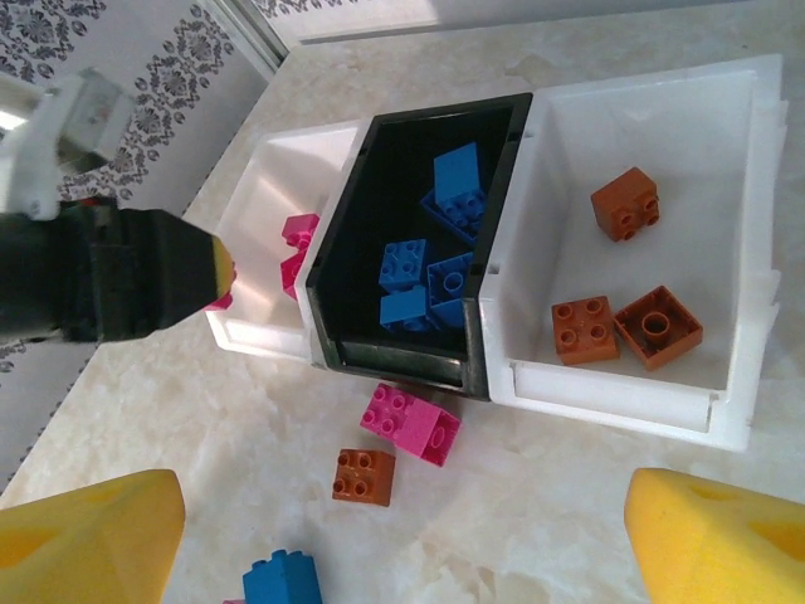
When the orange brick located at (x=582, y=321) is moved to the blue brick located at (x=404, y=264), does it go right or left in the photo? left
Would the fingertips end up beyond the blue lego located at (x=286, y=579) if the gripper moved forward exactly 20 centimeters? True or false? true
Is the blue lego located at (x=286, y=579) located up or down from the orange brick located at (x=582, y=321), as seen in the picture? down
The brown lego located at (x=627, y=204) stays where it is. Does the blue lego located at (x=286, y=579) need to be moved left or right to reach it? right
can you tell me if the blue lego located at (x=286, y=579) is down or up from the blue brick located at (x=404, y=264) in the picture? down
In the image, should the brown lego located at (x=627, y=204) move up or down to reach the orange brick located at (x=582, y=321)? down
